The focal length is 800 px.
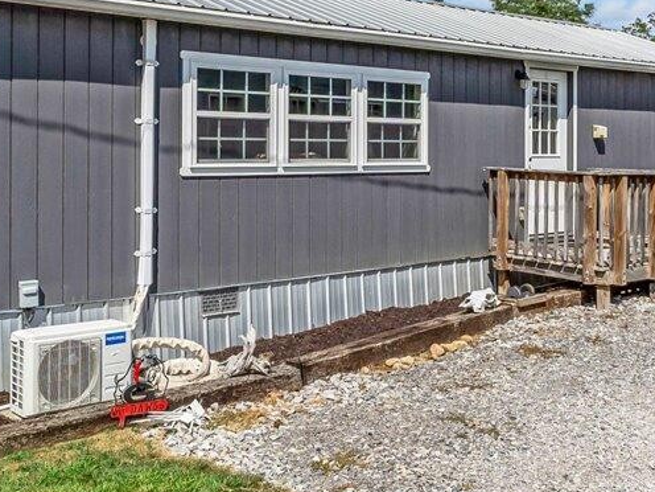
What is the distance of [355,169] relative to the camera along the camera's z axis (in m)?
7.69

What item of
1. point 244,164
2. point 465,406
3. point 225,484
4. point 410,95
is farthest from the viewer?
point 410,95

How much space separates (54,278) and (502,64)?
5680 mm

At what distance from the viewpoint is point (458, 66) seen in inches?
337

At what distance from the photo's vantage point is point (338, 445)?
195 inches

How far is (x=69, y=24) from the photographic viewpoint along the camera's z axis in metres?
5.63

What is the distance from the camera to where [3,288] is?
5.55 meters

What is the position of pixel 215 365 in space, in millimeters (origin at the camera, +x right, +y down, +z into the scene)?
(-836, 866, 6050)

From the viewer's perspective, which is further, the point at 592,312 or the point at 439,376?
the point at 592,312

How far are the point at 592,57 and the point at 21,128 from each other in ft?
23.5

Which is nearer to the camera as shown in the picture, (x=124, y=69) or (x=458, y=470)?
(x=458, y=470)

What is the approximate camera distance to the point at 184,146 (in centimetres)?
639

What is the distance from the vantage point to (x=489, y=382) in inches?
242

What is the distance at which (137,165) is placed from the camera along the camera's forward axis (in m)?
6.13

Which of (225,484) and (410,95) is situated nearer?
(225,484)

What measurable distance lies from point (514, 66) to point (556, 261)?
2.28 metres

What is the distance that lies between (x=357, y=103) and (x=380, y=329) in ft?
6.99

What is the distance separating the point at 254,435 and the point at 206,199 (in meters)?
2.21

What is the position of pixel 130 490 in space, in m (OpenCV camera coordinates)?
(-1.02, 1.23, 4.25)

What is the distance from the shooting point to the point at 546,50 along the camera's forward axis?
929cm

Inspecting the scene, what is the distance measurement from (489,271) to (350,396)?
12.9 ft

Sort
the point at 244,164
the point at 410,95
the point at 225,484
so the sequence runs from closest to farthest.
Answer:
1. the point at 225,484
2. the point at 244,164
3. the point at 410,95

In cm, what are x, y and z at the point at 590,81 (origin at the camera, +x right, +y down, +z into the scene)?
(341, -215, 1036)
